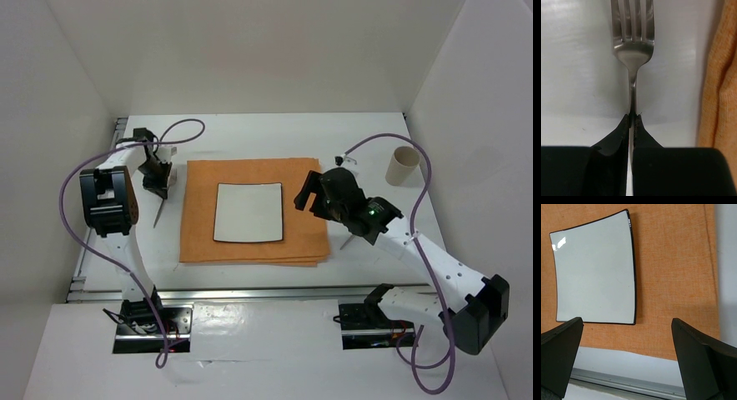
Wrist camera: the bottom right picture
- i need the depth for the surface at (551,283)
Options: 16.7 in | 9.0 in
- 16.7 in
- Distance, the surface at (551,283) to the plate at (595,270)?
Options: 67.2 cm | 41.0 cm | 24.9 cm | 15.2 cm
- 15.2 cm
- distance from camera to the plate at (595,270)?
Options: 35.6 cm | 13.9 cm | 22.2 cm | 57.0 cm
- 35.6 cm
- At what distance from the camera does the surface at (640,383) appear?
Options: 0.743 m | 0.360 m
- 0.360 m
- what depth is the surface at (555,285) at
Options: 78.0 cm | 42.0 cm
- 42.0 cm
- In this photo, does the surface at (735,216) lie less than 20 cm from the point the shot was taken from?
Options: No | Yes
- No
